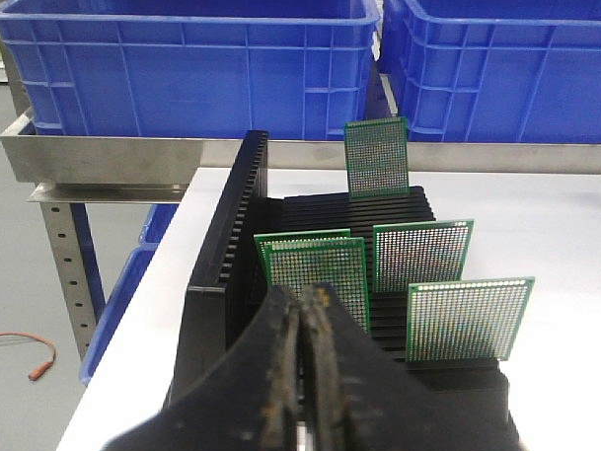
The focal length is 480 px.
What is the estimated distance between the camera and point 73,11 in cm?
68.7

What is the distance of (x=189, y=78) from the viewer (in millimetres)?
554

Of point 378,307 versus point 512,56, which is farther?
point 512,56

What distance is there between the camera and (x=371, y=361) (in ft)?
0.28

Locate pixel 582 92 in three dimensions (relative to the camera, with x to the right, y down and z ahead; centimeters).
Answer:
(32.7, -15.5, 56.2)

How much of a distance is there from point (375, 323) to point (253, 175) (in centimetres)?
14.5

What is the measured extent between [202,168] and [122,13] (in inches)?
15.40

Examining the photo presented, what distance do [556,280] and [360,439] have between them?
416 millimetres

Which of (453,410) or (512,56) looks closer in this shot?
(453,410)

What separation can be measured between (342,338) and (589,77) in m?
0.59

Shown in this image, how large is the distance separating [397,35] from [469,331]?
49.2cm

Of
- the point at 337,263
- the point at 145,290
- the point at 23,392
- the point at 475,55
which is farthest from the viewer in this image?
the point at 23,392

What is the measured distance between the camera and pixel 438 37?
521 mm

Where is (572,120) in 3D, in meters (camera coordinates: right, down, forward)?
(0.329, -0.127, 0.586)

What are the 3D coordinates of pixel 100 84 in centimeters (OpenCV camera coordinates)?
(-23.3, -16.4, 55.9)

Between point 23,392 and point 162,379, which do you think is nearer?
point 162,379

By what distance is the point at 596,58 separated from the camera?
536mm

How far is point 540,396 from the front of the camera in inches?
12.40

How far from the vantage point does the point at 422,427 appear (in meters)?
0.06

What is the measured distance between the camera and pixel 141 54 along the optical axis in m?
0.54

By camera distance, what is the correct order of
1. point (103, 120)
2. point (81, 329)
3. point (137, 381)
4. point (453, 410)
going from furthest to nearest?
point (81, 329) → point (103, 120) → point (137, 381) → point (453, 410)

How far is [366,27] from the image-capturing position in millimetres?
512

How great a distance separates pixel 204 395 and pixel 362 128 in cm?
41.9
